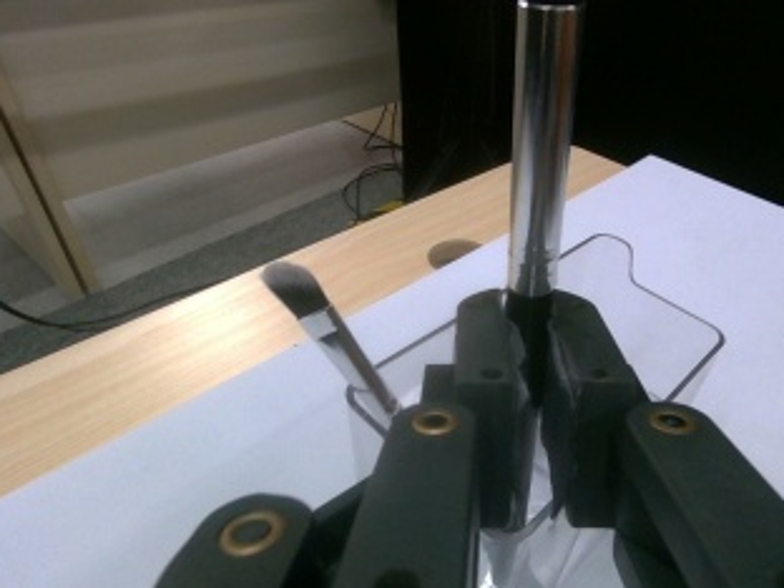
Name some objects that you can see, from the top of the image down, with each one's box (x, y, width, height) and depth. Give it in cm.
black cable: [342, 103, 60, 121]; 181.0 cm
makeup brush: [261, 261, 139, 171]; 12.4 cm

